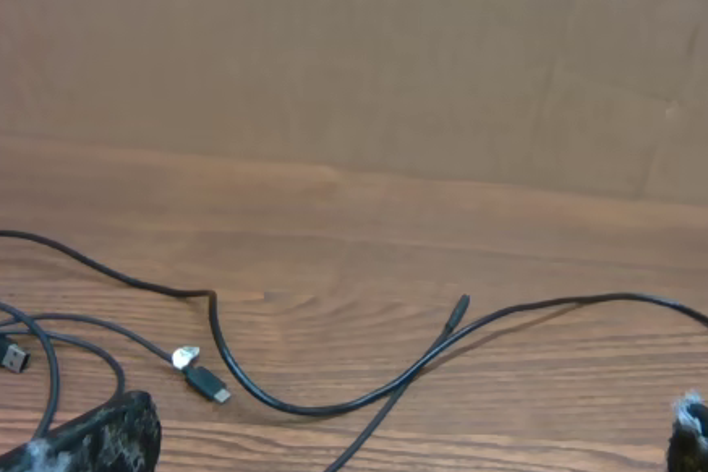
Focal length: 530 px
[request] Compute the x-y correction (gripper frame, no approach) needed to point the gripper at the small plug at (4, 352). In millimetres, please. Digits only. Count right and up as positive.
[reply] -241, -120
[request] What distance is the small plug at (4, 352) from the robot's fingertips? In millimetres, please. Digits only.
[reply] 319
